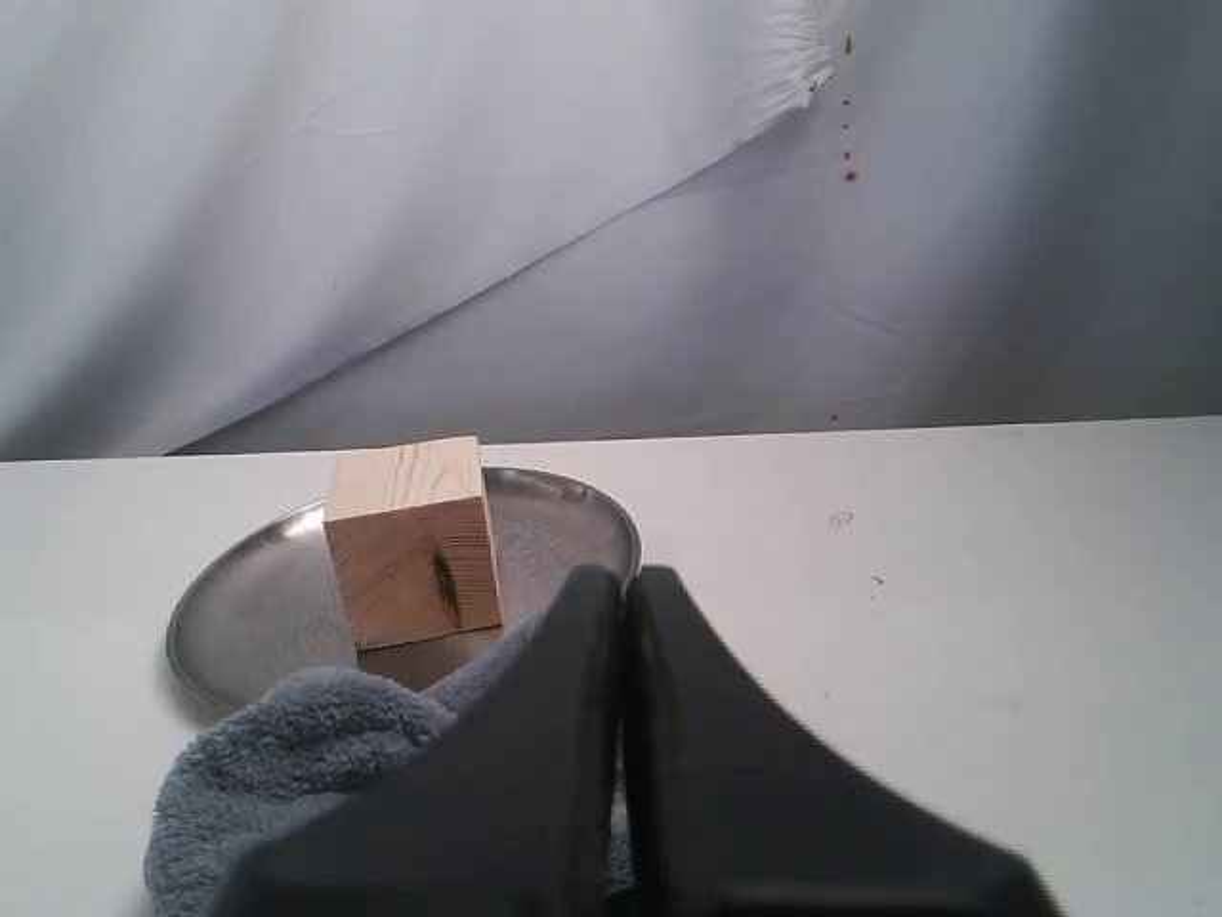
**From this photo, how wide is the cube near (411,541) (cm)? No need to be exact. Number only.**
8

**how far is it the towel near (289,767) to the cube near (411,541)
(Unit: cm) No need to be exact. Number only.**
21

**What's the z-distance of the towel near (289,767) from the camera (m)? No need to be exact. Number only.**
0.28

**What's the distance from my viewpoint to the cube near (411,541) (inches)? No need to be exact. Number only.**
19

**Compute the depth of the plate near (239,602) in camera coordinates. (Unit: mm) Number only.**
555

